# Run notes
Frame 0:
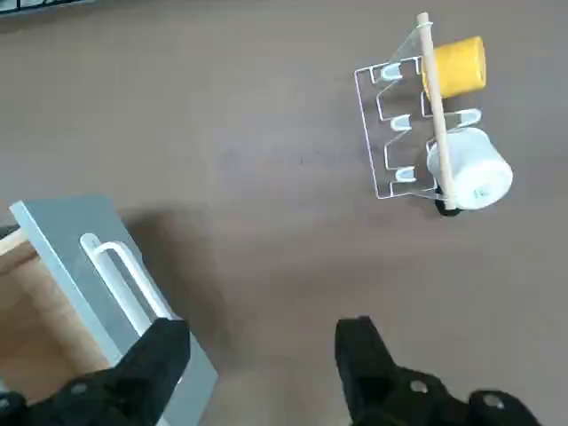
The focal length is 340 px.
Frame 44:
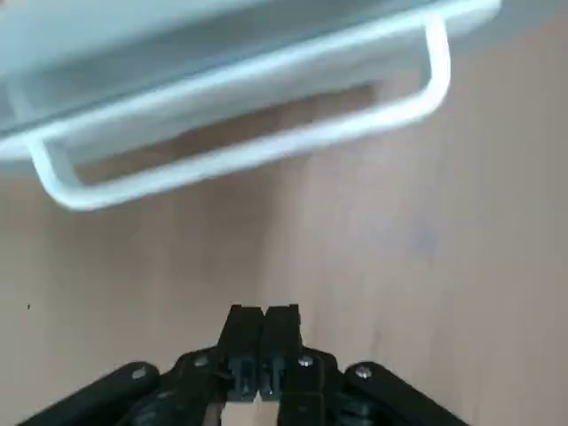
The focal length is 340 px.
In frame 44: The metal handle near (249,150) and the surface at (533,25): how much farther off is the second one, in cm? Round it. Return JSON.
{"result_cm": 22}
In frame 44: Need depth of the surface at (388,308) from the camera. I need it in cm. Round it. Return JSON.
{"result_cm": 40}
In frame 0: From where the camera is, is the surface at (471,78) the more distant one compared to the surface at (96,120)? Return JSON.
{"result": false}
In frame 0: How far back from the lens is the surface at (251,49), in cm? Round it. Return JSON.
{"result_cm": 60}
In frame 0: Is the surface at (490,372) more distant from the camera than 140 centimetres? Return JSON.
{"result": false}
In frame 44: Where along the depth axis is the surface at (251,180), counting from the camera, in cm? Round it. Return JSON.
{"result_cm": 39}
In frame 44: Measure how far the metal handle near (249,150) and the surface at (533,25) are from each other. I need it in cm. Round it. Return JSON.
{"result_cm": 39}
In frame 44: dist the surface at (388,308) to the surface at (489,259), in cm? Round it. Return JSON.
{"result_cm": 13}
